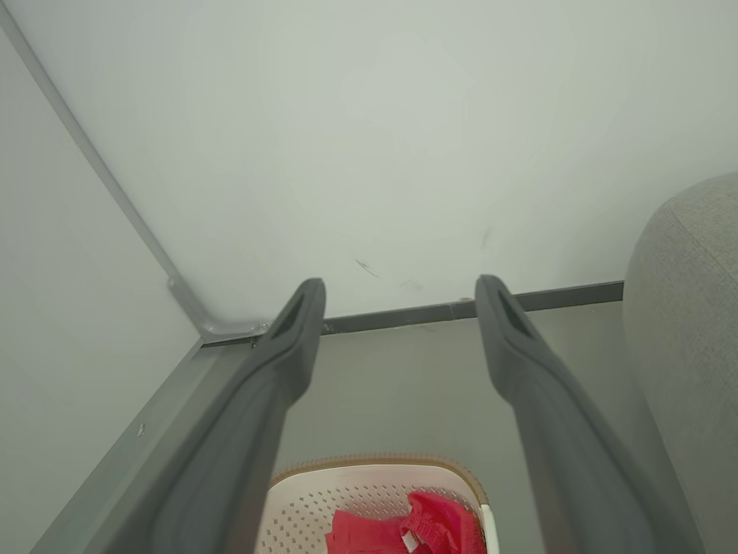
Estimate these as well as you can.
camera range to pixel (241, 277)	0.95 m
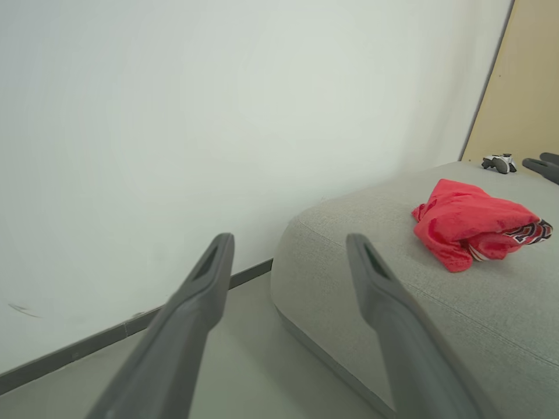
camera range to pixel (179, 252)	0.73 m
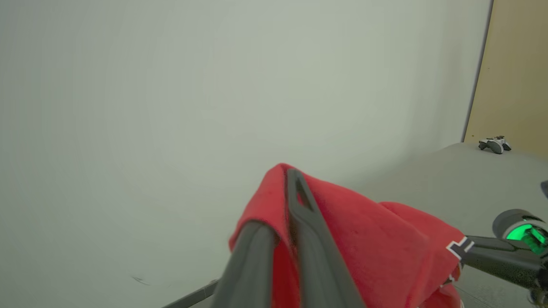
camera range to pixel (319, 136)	0.88 m
